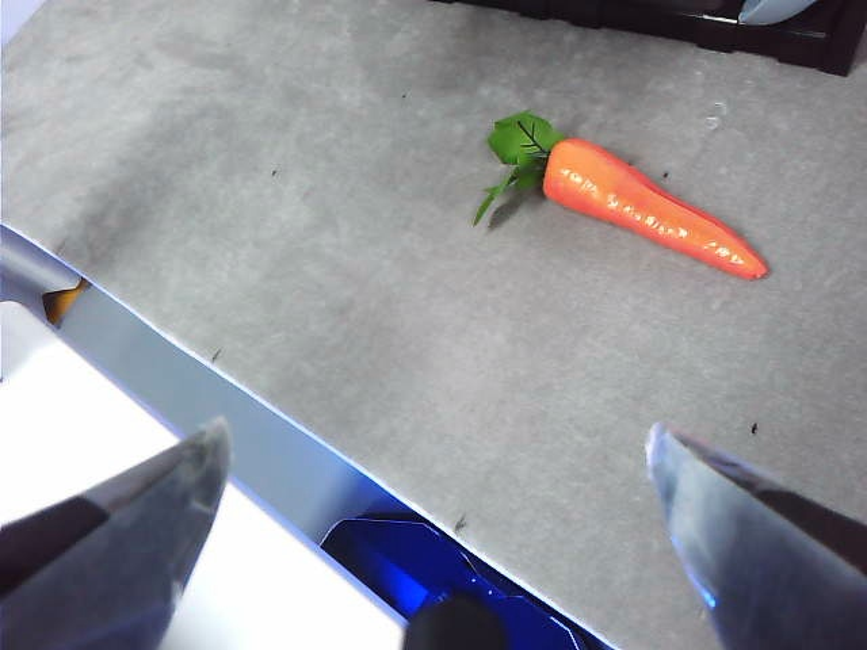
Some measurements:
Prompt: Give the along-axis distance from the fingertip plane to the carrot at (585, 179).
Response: About 25.6 cm.

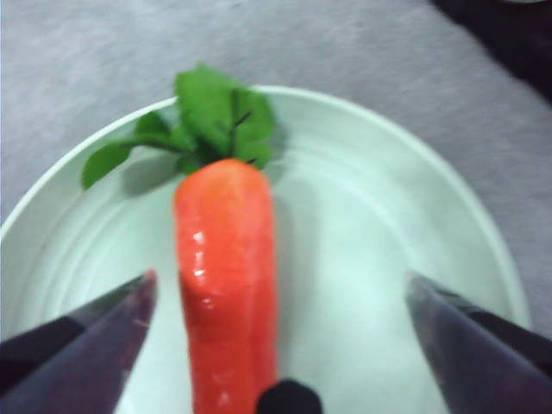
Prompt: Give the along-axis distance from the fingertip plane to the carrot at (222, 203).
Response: About 1.4 cm.

